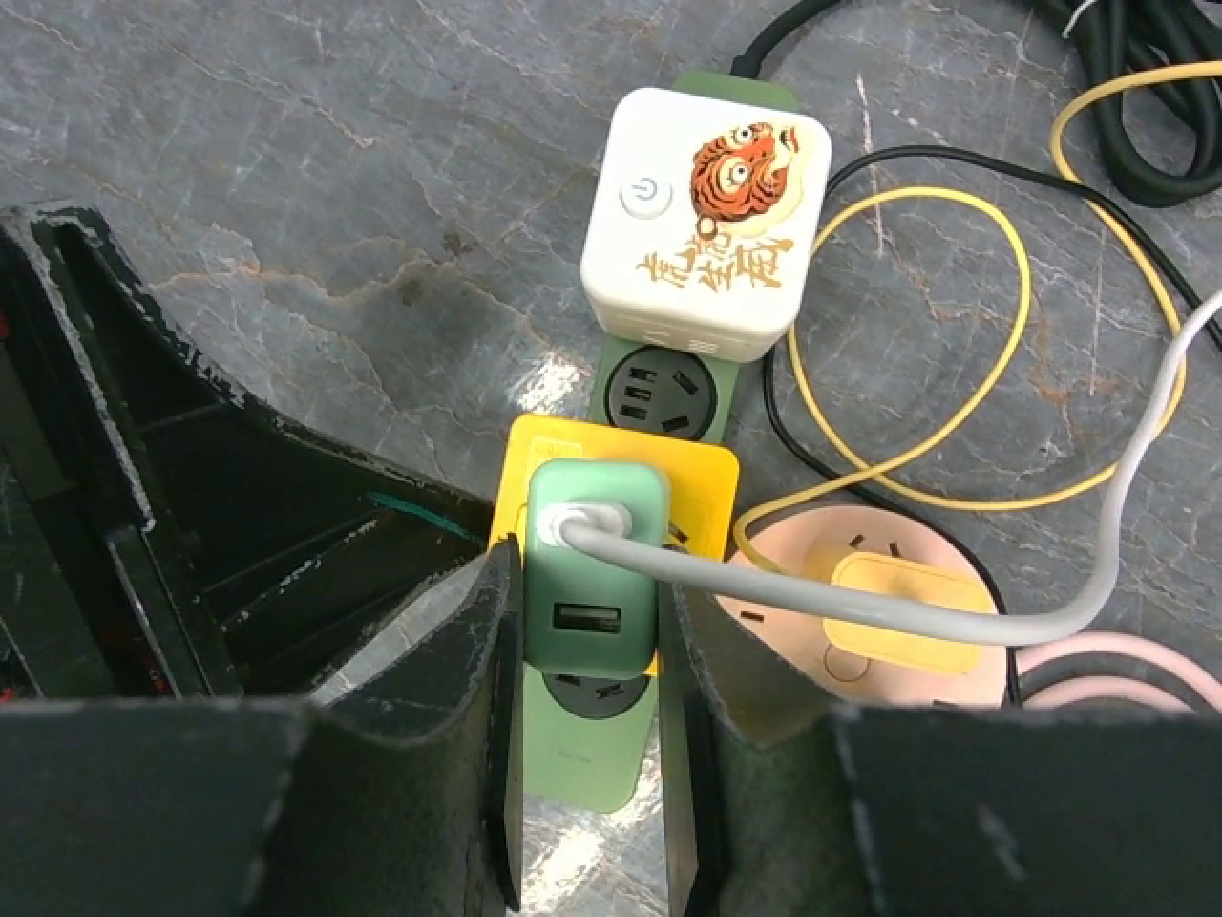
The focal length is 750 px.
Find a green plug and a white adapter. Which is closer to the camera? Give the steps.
Green plug: at (592, 610), depth ≈ 13.4 cm
White adapter: at (711, 182), depth ≈ 18.2 cm
Depths: 13.4 < 18.2
Answer: green plug
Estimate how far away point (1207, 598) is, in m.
0.261
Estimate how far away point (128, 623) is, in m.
0.122
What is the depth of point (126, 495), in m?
0.116
